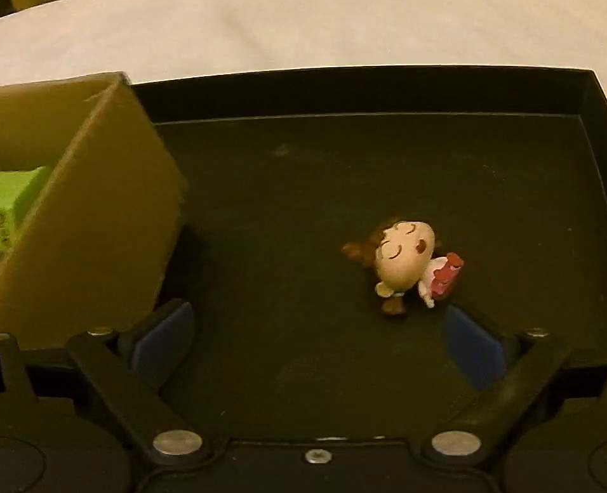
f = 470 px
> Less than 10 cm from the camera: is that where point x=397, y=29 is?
no
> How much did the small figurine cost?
The photo can't show what the figurine cost, so I can't tell.
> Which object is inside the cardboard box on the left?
A bright green object is inside the cardboard box.
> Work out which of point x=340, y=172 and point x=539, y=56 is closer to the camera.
Point x=340, y=172, it seems.
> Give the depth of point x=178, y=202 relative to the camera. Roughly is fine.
22 cm.
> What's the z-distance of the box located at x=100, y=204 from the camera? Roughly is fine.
About 17 cm from the camera.
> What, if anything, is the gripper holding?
The gripper isn't holding anything; its jaws are open and empty.
